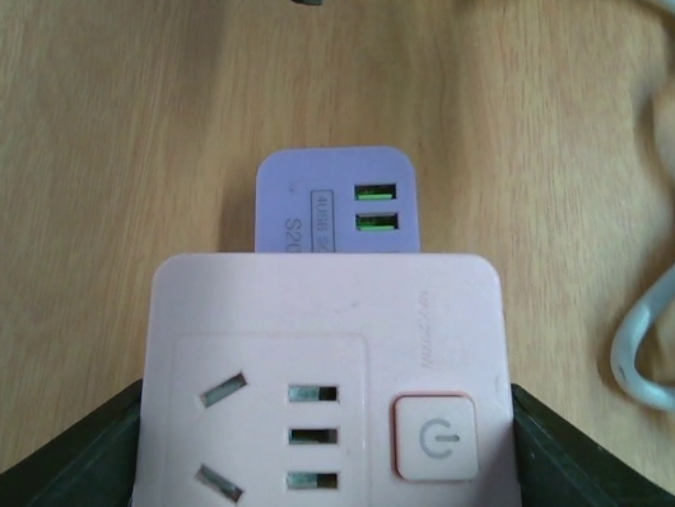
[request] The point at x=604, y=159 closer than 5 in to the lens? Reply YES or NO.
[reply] NO.
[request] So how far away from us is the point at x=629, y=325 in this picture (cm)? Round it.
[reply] Approx. 16 cm.
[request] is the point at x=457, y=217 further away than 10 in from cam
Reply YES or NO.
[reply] NO.
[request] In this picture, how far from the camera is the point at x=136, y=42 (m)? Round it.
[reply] Approx. 0.20 m.
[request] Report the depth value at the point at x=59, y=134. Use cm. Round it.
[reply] Approx. 19 cm.
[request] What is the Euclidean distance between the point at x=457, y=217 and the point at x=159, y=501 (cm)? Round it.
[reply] Approx. 14 cm.
